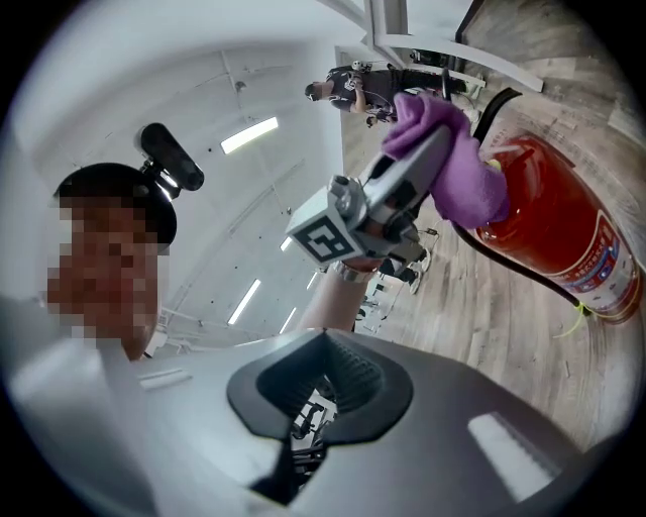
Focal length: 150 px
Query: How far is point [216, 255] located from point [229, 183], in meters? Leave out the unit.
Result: 1.527
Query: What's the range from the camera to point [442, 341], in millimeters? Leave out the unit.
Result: 630
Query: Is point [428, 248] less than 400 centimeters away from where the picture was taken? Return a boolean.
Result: True
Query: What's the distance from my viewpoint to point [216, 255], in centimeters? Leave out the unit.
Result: 286.3
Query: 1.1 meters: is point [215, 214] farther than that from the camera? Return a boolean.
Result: True
